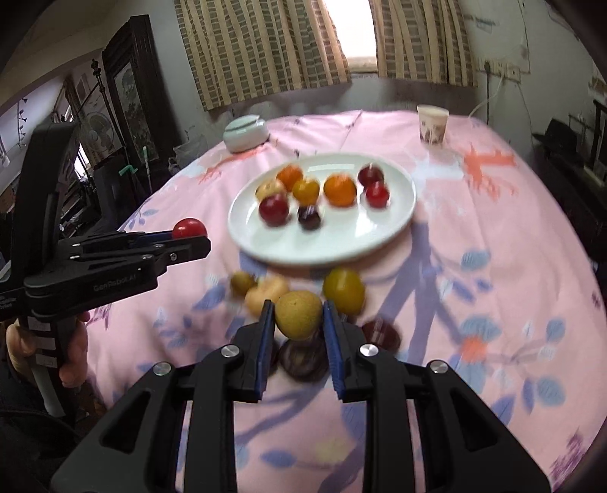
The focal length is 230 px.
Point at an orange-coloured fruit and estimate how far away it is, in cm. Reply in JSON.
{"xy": [340, 187], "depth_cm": 29.4}
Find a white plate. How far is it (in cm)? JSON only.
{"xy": [353, 231], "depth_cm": 27.4}
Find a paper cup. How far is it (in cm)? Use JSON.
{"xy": [433, 117], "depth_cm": 36.1}
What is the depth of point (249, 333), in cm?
8.9
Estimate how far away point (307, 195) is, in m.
0.313
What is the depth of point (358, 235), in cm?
26.7
